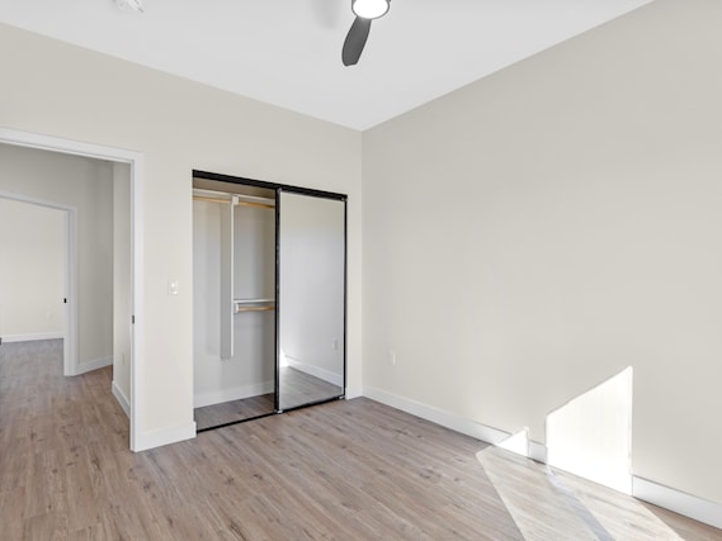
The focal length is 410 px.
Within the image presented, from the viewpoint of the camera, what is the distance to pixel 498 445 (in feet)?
9.91

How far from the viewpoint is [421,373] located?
11.8 feet

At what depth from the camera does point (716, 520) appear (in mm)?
2096

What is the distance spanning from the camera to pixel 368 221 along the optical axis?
4.16 m

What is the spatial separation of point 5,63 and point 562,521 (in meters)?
4.05

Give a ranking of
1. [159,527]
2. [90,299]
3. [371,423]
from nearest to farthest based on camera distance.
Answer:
[159,527] < [371,423] < [90,299]

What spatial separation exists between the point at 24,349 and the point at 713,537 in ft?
28.1

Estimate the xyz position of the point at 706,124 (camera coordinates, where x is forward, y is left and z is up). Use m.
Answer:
(2.13, -1.75, 0.74)

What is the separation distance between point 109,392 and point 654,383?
4807mm

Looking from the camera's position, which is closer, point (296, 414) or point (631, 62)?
point (631, 62)

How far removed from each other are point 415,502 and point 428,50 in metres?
2.79

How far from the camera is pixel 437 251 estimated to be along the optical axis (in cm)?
347

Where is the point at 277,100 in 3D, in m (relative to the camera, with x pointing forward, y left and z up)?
(3.52, 0.72, 1.46)

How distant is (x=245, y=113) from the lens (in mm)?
3421

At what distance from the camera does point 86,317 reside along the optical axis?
209 inches

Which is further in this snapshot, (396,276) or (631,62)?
(396,276)

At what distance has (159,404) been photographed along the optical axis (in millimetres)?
2971

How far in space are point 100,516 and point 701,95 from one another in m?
3.78

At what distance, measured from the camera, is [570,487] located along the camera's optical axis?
2480 mm

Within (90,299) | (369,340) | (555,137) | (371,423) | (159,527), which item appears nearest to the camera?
(159,527)

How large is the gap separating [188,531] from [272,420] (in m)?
1.50

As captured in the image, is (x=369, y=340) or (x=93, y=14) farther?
(x=369, y=340)

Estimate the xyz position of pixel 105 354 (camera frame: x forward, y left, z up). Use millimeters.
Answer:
(5542, 3498, -1148)
